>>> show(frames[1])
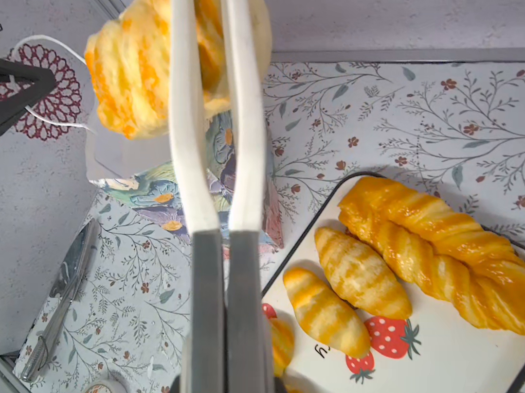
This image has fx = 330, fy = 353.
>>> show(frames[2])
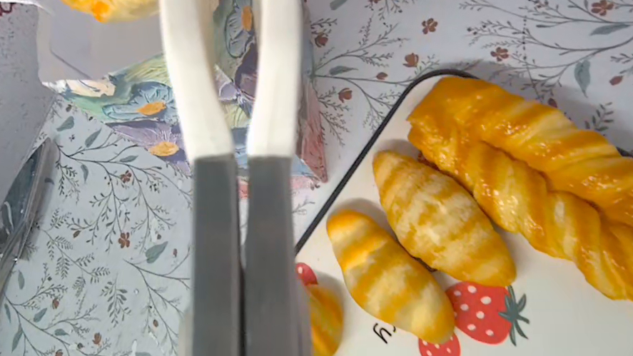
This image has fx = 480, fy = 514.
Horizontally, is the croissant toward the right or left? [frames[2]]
right
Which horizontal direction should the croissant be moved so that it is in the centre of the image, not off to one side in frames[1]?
left
